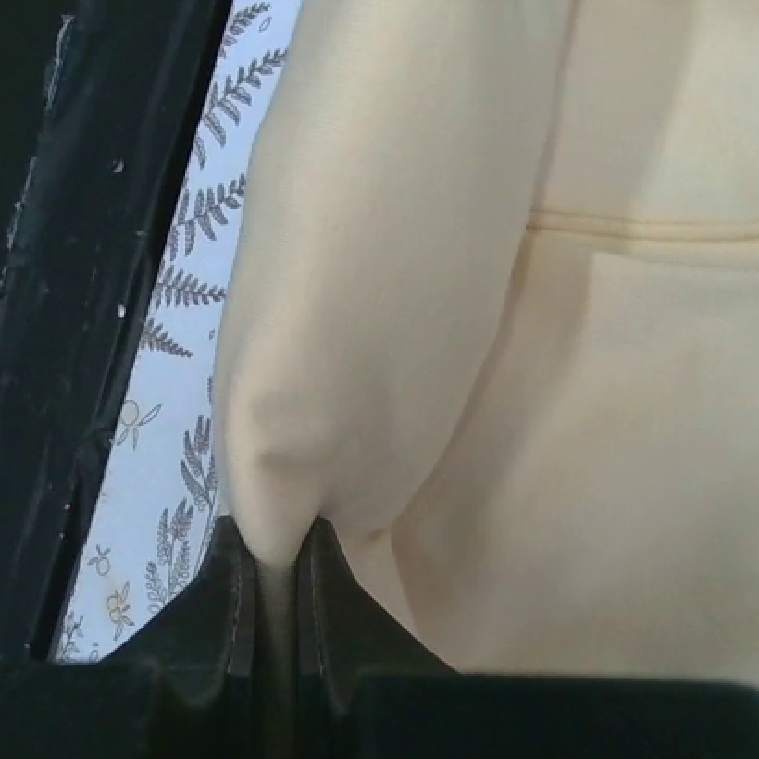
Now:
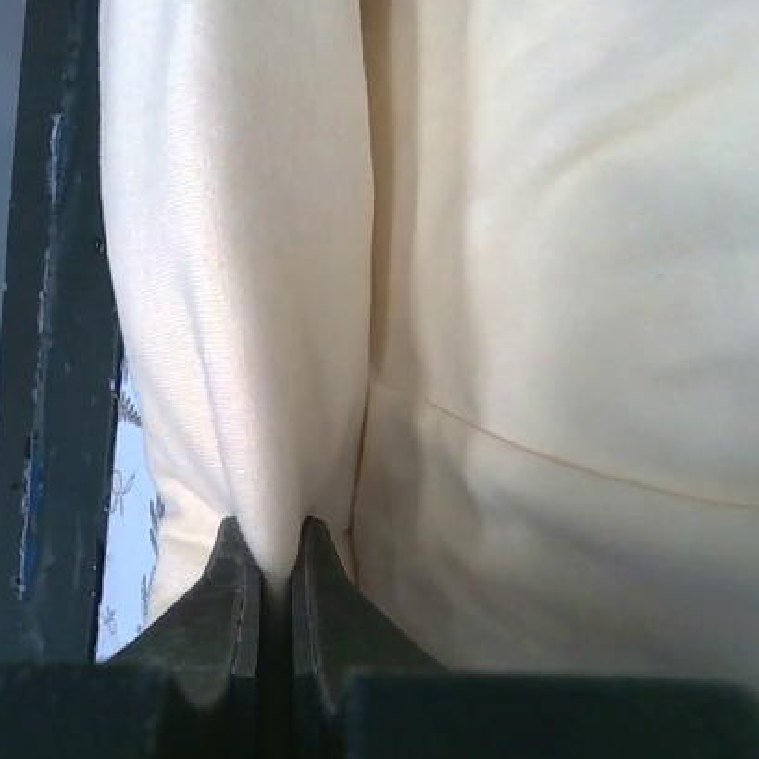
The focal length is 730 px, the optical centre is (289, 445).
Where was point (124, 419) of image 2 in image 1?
[150, 347]
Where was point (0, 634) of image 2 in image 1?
out of view
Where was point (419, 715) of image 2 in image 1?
on the gripper
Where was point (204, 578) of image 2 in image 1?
on the gripper
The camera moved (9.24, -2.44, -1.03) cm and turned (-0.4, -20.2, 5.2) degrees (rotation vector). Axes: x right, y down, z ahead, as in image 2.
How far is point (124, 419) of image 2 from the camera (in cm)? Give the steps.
Match in image 1: (150, 347)
Lens distortion: small
Corrected for the turn = (150, 347) rotated by (0.4, 20.2, -5.2) degrees = (401, 344)
Parallax in x = 401 - 124 = 277 px
Pixels from centre = 401 - 289 = 112 px
Depth = (focal length × move right - pixels from centre × move ahead) / parallax = (730 × 9.24 - 112 × (-1.03)) / 277 = (6745.2 - (-115.36)) / 277 = 6860.56 / 277 = 24.8 cm
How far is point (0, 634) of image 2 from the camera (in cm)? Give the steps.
Match in image 1: out of view, so can't triangulate
Estimated depth ≈ 35.9 cm
